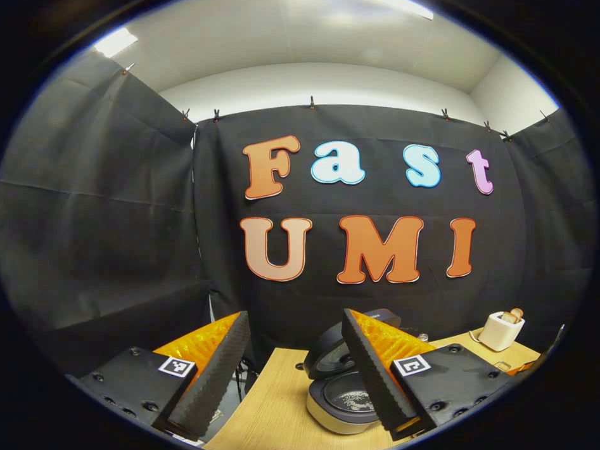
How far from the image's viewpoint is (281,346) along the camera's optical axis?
2.841 feet

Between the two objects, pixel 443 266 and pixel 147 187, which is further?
pixel 443 266

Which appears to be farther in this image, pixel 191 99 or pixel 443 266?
pixel 191 99

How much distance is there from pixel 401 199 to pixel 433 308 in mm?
572

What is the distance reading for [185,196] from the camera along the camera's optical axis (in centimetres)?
87.2

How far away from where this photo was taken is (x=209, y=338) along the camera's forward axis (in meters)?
0.098

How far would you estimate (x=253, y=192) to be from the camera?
0.888m

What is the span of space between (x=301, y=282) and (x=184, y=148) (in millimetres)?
962

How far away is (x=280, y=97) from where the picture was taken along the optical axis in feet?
3.115

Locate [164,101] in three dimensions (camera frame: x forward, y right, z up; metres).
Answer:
(0.664, -0.674, 0.715)

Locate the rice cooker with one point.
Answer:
(339, 408)

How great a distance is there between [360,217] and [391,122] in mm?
578

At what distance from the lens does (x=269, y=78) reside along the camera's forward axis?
96.4 cm

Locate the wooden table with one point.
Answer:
(272,408)

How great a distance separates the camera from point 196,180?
36.88 inches

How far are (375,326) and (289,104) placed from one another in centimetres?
117.5

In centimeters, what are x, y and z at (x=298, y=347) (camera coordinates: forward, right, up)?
(82.9, 0.1, -68.0)

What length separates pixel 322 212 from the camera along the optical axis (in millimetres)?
815

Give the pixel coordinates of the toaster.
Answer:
[497,331]

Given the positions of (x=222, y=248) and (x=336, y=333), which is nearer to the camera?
(x=336, y=333)
